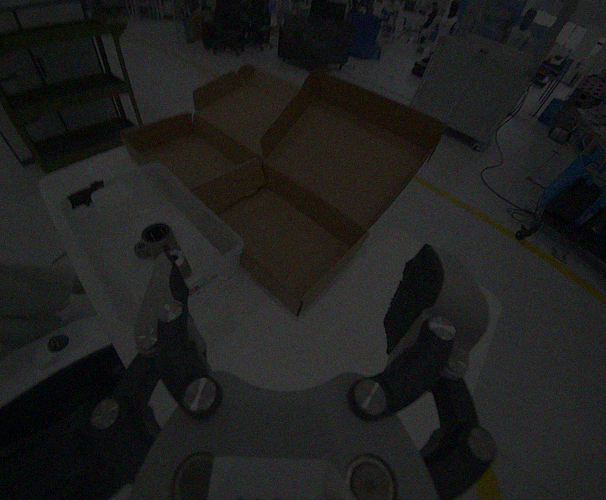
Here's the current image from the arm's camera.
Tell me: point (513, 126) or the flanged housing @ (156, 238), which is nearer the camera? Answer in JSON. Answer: {"estimate": "flanged housing @ (156, 238)"}
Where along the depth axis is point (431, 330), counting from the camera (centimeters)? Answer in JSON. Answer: {"estimate_cm": 7.2}
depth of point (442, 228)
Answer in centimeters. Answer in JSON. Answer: {"estimate_cm": 152.5}
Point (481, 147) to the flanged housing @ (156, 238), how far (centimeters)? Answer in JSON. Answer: {"estimate_cm": 315.9}
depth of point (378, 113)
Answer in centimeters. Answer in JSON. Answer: {"estimate_cm": 46.4}
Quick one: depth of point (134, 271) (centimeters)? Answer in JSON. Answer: {"estimate_cm": 42.2}
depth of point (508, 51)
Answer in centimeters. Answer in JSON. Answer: {"estimate_cm": 174.3}
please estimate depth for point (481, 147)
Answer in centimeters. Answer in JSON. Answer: {"estimate_cm": 234.3}
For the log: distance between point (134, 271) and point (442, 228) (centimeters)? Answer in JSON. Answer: {"estimate_cm": 172.0}
